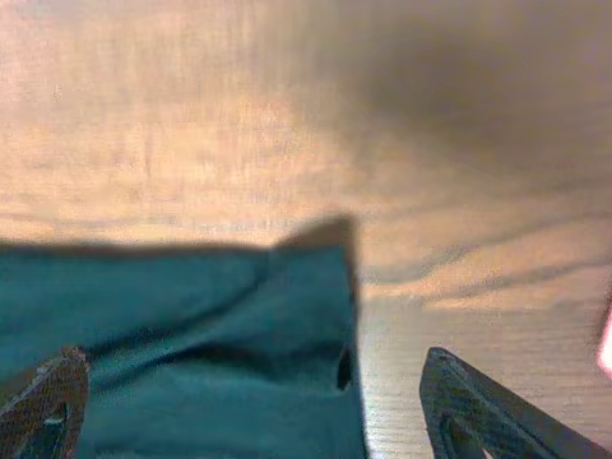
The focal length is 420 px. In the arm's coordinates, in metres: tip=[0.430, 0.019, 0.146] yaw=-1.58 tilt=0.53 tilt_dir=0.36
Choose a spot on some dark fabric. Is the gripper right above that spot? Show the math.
Dark fabric: at (213, 332)
Going straight down, the gripper lands at: (309, 302)
Gap right in the image ≈ -0.060 m
Gap up in the image ≈ -0.021 m
Image right, in the arm's axes = (cos(yaw), sin(yaw)) = (cos(-1.58), sin(-1.58)) = (-0.009, -1.000)
Image up, in the arm's axes = (-sin(yaw), cos(yaw)) = (1.000, -0.009)
Move = gap right × image right + gap up × image up = -0.060 × (-0.009, -1.000) + (-0.021) × (1.000, -0.009) = (-0.020, 0.060) m
Target = tip + move = (0.430, 0.019) + (-0.020, 0.060) = (0.410, 0.079) m
Length of the move = √((-0.020)² + 0.060²) = 0.063 m
Lined up (within 0.02 m)? 0.063 ≥ 0.02, so no
